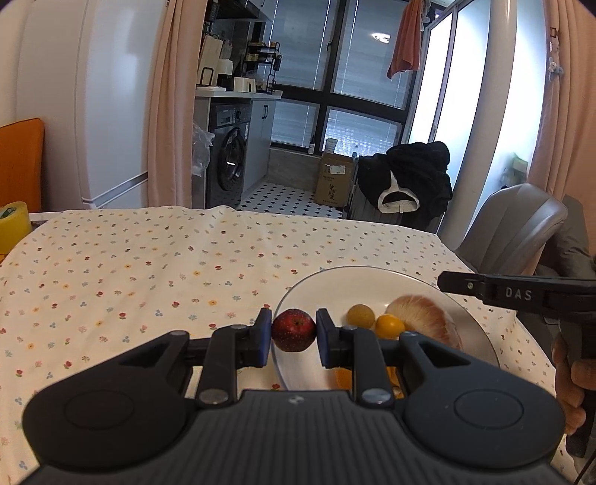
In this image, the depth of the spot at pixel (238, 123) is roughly six feet.
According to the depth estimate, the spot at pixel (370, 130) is eight feet from the camera.
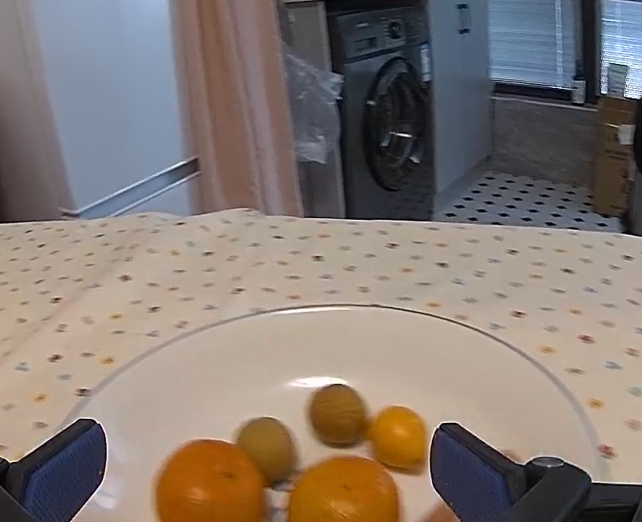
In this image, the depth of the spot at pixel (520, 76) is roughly eight feet.
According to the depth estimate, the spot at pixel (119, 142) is three feet from the camera.
